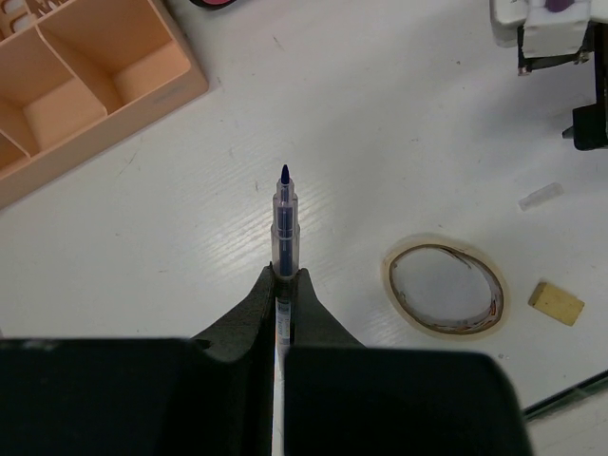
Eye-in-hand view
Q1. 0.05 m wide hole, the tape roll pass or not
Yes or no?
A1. No

